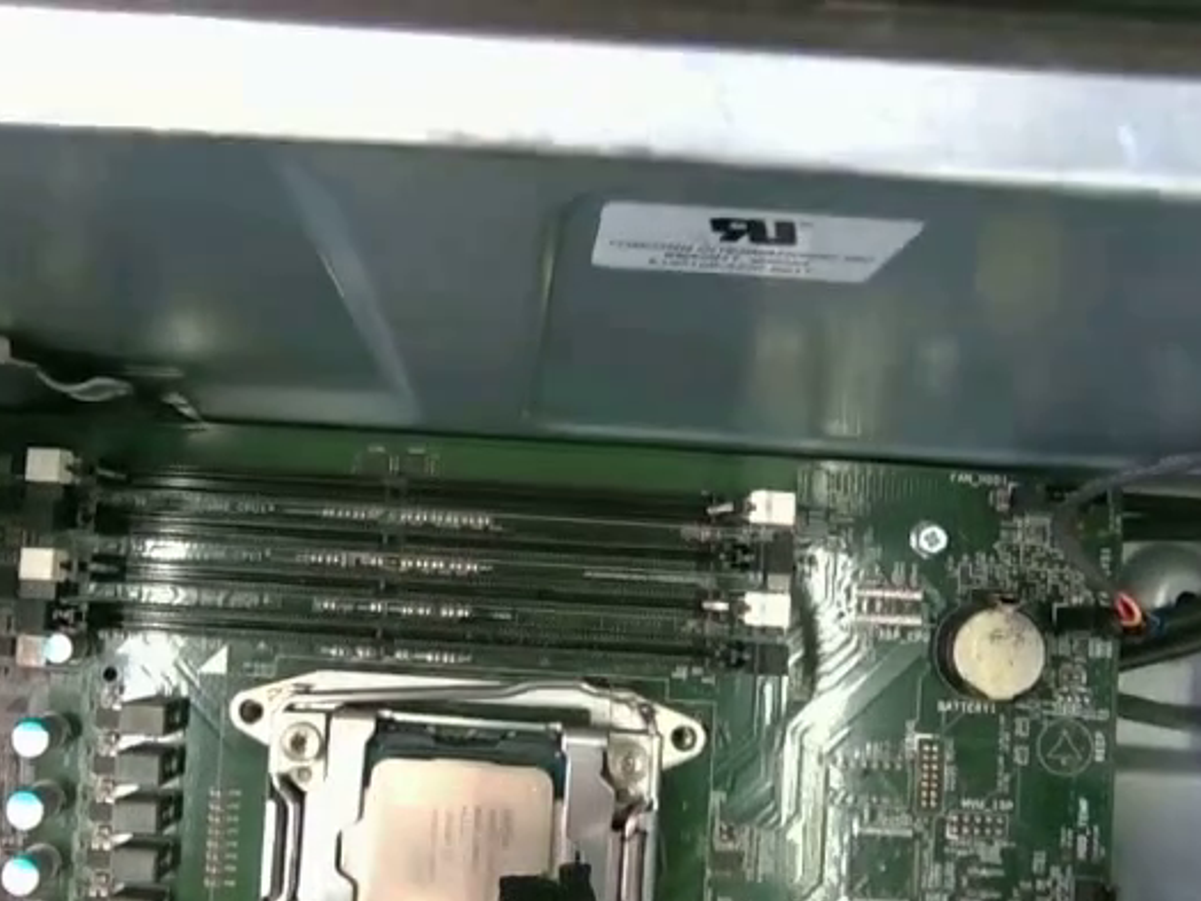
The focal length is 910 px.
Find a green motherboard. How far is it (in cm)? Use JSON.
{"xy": [867, 757], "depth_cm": 19.8}
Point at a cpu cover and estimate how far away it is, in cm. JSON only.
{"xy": [299, 766], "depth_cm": 19.3}
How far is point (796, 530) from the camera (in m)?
0.200
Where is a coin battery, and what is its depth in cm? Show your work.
Position in the image: (993, 652)
Opposite edges: (939, 623), (1041, 675)
Size in the image = √((1041 − 939)² + (675 − 623)²) = 114 px
True size ≈ 2.3 cm
Depth = focal length × true size ÷ size in the image = 910 × 2.3 ÷ 114 = 18.4 cm
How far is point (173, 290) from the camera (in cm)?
11.9
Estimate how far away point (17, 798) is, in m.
0.189
